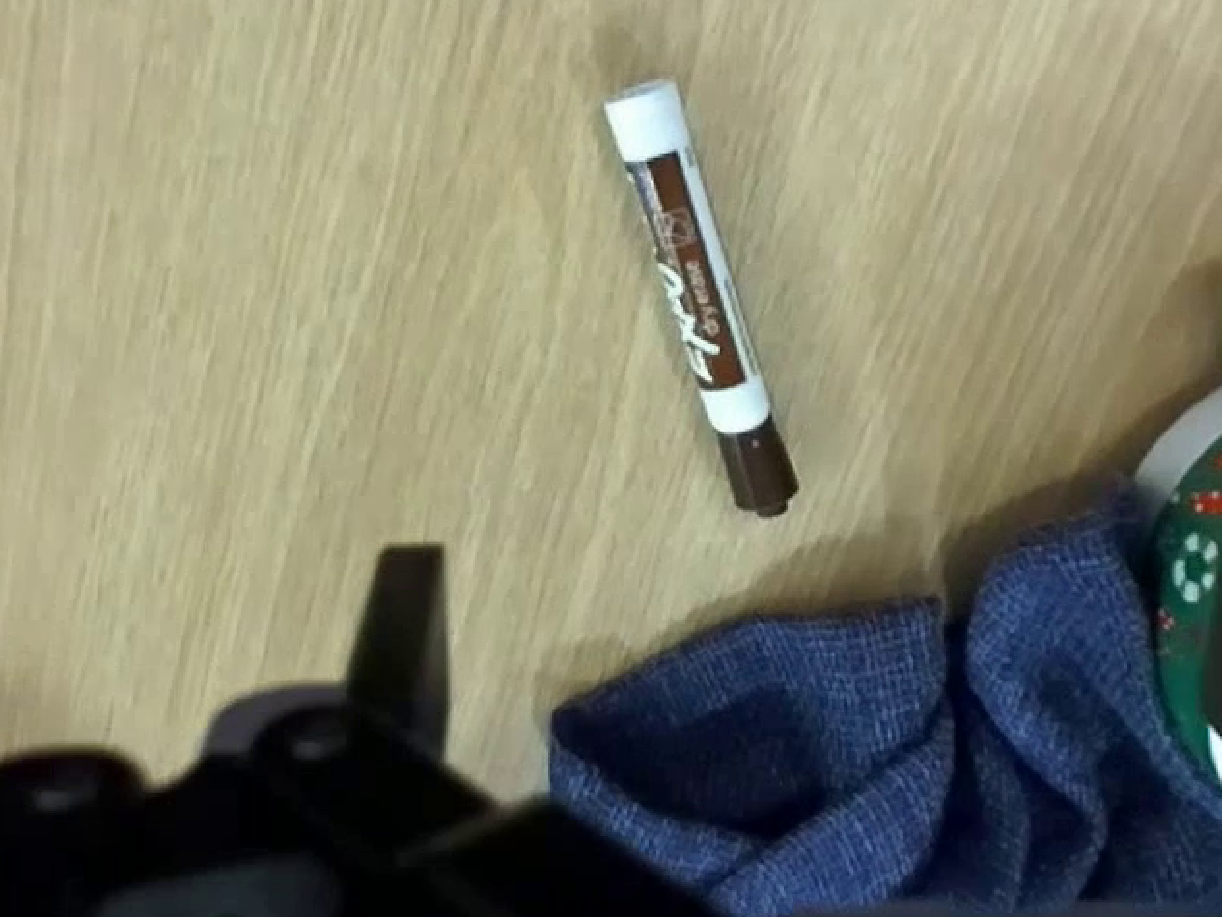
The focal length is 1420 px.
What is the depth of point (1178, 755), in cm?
34.7
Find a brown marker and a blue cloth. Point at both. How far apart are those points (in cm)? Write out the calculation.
Brown marker: at (645, 112), depth ≈ 34.0 cm
Blue cloth: at (825, 769), depth ≈ 39.4 cm
Difference in the image plane ≈ 17.8 cm
Depth difference = 39.4 − 34.0 = 5.4 cm
Distance = √(difference in the image plane² + depth difference²) = √(17.8² + 5.4²) = 18.6 cm
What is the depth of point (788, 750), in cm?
40.7
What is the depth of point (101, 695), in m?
0.404
